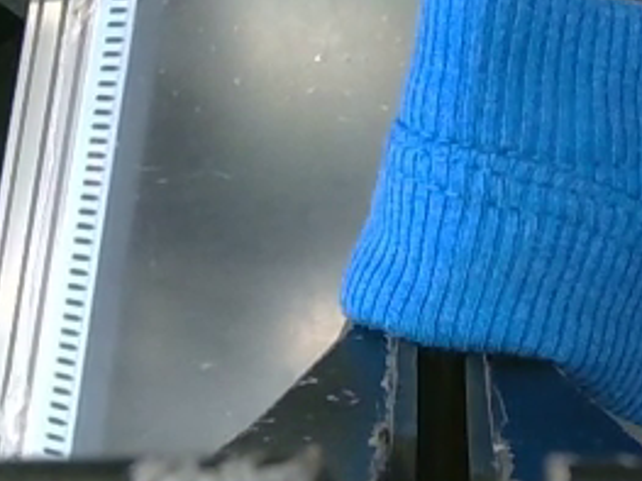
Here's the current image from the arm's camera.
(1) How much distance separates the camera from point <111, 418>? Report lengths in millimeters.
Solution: That's 720 mm.
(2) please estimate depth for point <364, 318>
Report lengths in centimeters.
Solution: 10.6 cm.
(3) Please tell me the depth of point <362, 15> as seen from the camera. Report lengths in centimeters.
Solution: Maybe 61.3 cm.
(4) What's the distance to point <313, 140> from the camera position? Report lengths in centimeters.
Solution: 62.9 cm, roughly.
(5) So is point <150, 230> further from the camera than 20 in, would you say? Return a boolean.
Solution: True
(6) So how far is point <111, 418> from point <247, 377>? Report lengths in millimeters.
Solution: My estimate is 129 mm.
